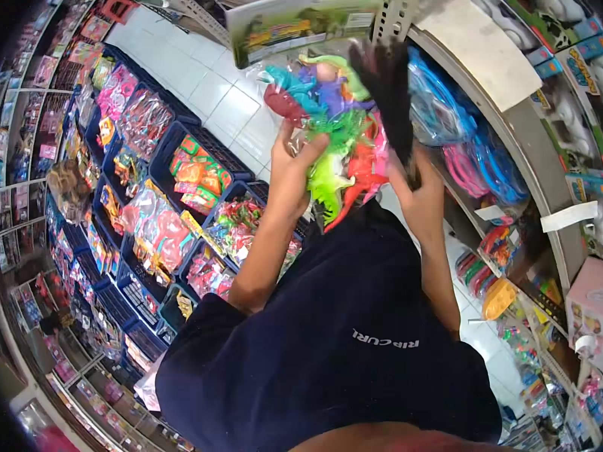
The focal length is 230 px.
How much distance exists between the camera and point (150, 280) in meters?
1.643

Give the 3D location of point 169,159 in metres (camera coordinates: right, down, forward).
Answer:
(-0.899, -0.446, 1.336)

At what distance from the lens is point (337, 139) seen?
271mm

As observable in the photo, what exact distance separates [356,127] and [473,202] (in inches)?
23.40

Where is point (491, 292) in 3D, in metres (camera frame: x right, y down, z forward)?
(0.828, 0.296, 0.731)

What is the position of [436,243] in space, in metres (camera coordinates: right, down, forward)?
(0.182, 0.024, 0.277)

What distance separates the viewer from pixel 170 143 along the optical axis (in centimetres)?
125.9

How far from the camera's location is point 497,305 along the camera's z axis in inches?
27.53

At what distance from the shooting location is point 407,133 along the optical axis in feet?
0.764

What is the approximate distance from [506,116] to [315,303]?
383 mm

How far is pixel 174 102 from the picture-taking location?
1266 mm

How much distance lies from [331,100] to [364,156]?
84 mm

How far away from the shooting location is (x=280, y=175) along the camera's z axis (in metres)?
0.267

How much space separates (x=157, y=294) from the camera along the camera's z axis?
5.479ft

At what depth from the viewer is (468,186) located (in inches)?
22.05
